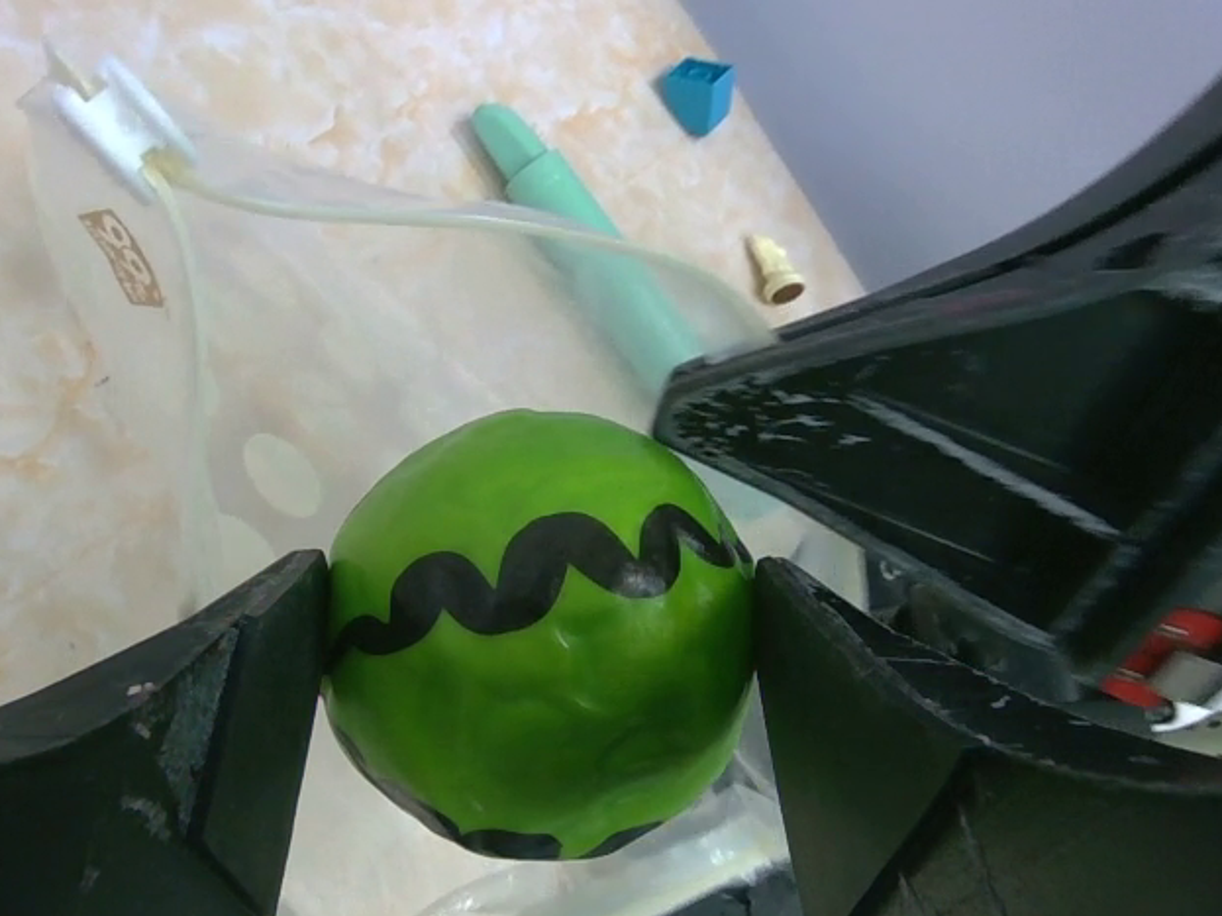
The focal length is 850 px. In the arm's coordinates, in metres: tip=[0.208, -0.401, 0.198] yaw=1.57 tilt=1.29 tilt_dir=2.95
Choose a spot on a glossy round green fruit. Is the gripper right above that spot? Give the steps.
Glossy round green fruit: pixel (542, 675)
Going straight down, the gripper lands at: (535, 581)
Error right in the image ≈ -0.011 m
Error up in the image ≈ -0.019 m
Image right, in the arm's axes = (cos(yaw), sin(yaw)) = (cos(1.57), sin(1.57)) = (0.001, 1.000)
Image up, in the arm's axes = (-sin(yaw), cos(yaw)) = (-1.000, 0.001)
Move = error right × image right + error up × image up = -0.011 × (0.001, 1.000) + (-0.019) × (-1.000, 0.001) = (0.019, -0.011) m
Goal = tip + move = (0.208, -0.401) + (0.019, -0.011) = (0.227, -0.412) m
Length of the move = √(0.019² + (-0.011)²) = 0.022 m
Lined up (within 0.02 m)? 0.022 ≥ 0.02, so no
